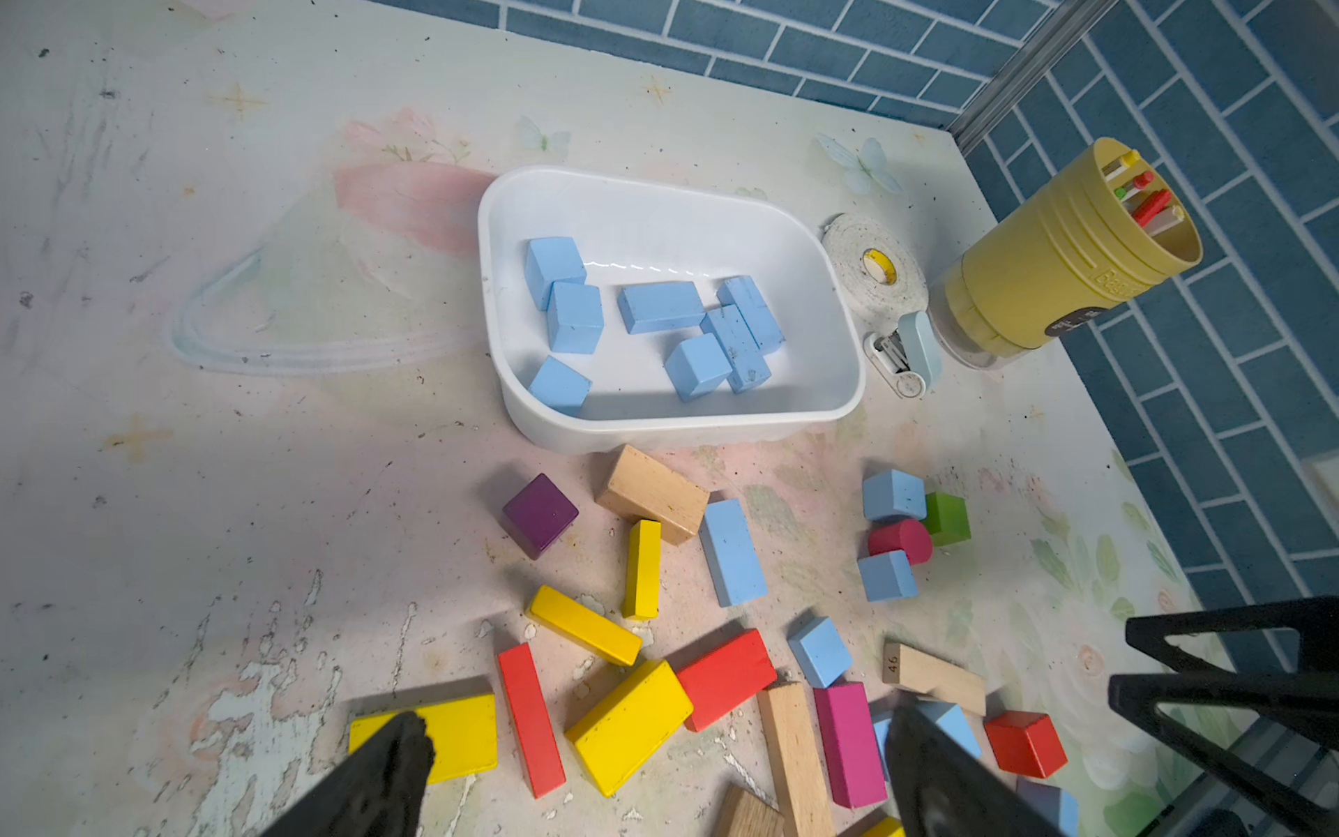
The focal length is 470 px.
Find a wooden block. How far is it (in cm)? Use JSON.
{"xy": [644, 489], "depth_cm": 27.3}
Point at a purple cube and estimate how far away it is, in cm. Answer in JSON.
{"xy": [537, 513], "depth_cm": 24.7}
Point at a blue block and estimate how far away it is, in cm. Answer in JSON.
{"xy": [825, 660], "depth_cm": 29.2}
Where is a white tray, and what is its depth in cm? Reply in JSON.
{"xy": [648, 231], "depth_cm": 34.2}
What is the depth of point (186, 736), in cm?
19.4
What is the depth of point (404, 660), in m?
0.229
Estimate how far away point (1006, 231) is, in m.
0.403
